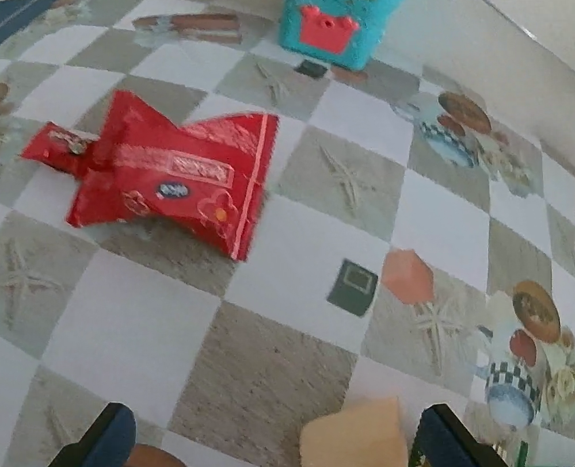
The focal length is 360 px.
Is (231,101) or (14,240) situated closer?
(14,240)

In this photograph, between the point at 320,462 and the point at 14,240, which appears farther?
the point at 14,240

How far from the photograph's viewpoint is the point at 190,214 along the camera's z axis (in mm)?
136

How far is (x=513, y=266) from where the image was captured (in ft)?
0.636

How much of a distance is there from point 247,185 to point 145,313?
71 millimetres

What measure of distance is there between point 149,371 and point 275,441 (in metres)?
0.060

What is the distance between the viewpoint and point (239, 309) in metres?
0.148

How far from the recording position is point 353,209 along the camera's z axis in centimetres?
18.5

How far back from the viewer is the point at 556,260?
209mm

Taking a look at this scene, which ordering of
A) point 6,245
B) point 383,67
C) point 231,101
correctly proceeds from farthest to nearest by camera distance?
point 383,67
point 231,101
point 6,245

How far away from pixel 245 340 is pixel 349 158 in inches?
4.75

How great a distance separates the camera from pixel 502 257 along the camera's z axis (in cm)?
19.4

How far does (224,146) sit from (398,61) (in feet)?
0.705

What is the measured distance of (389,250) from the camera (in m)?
0.177

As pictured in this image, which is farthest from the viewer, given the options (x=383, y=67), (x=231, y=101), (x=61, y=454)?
(x=383, y=67)

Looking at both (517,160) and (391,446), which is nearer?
(391,446)

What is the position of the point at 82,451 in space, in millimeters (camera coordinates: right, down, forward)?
(-51, 51, 64)

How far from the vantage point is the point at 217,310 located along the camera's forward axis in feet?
0.479

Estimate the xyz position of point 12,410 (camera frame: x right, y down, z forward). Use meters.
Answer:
(-0.121, 0.070, 0.105)

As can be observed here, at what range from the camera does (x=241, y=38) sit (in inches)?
9.98

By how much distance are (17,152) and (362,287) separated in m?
0.216

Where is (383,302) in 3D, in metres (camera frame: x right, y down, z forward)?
(0.046, 0.032, 0.162)

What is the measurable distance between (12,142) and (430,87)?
31.4 cm
